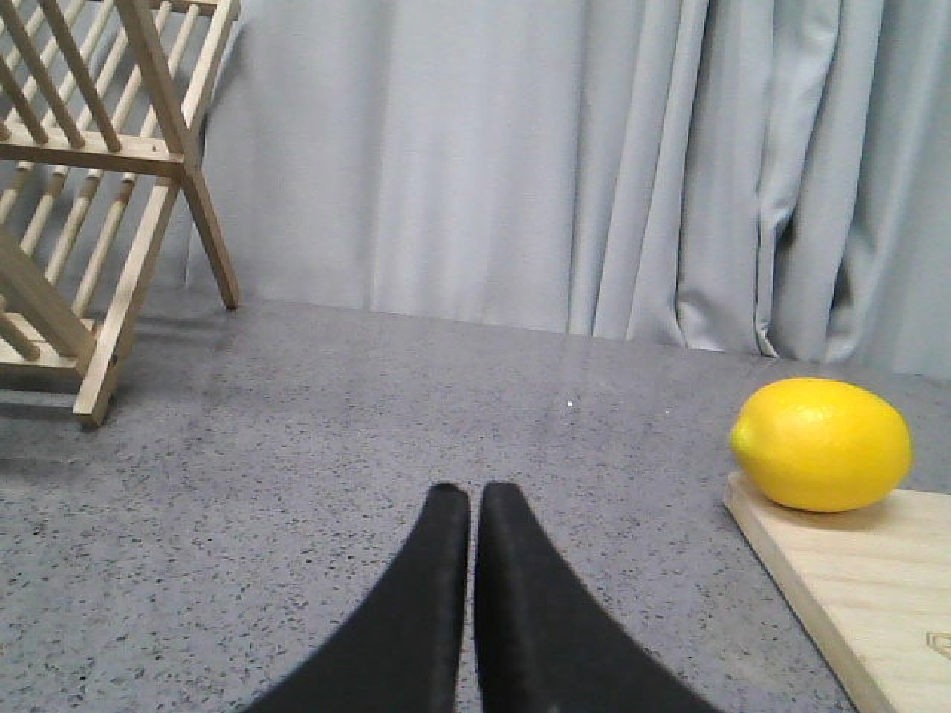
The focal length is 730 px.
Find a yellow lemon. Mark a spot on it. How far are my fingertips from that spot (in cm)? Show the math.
Where the fingertips would meet: pixel (473, 534), depth ~ 11.6 cm
Yellow lemon: pixel (820, 443), depth ~ 33.1 cm
Ahead = object depth - fingertip depth = 33.1 - 11.6 = 21.5 cm
Right of the fingertips ~ 15.5 cm
Down from the fingertips ~ 2.0 cm
Distance = sqrt(ahead**2 + right**2 + down**2) = sqrt(21.5**2 + 15.5**2 + 2.0**2) = 26.6 cm
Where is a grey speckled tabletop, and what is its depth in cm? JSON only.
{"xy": [373, 431], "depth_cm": 44.3}
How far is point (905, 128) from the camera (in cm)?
65.8
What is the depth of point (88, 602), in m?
0.27
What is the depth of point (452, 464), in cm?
41.1
